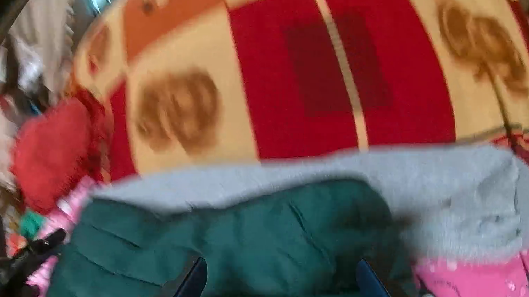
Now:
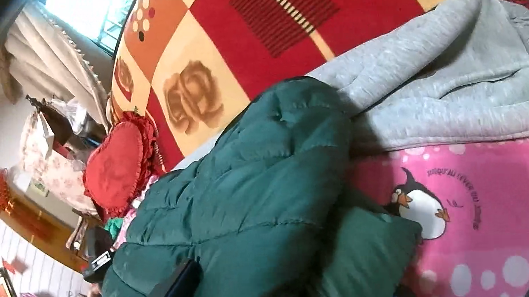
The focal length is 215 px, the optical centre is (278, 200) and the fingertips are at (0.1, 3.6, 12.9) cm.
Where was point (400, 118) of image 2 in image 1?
[426, 240]
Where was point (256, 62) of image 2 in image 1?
[282, 111]
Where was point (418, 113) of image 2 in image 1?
[440, 240]
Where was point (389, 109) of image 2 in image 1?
[419, 228]
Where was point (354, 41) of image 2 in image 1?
[391, 139]
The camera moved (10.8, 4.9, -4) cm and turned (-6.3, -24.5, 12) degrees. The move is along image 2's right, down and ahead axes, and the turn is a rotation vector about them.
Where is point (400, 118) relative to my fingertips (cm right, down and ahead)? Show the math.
In image 1: (426, 240)
Lens distortion: too large to triangulate
Estimated depth ≈ 13.7 cm
Right of the camera ≈ 9.4 cm
Down from the camera ≈ -6.3 cm
From the fingertips = (right, down, depth) - fingertips = (9.4, -6.3, 13.7) - (0.1, 3.6, 12.9) = (9.3, -9.9, 0.8) cm
Between the fingers? no
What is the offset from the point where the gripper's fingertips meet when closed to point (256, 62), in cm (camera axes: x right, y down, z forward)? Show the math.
In image 1: (282, 111)
Lens distortion: large, but it has little effect on this depth
Corrected for the turn = (282, 111) rotated by (6.3, 24.5, -12) degrees = (358, 63)
Disparity in x = 358 - 256 = 102 px
Pixels from centre = 358 - 278 = 80 px
Depth = (focal length · move right - pixels from centre · move ahead) / disparity = (215 · 10.8 - 80 · (-4)) / 102 = (2322 - (-320)) / 102 = 2642 / 102 = 25.9 cm
Right of the camera ≈ -3.1 cm
Down from the camera ≈ -19.7 cm
From the fingertips = (right, down, depth) - fingertips = (-3.1, -19.7, 25.9) - (0.1, 3.6, 12.9) = (-3.2, -23.3, 13.0) cm
Between the fingers? no
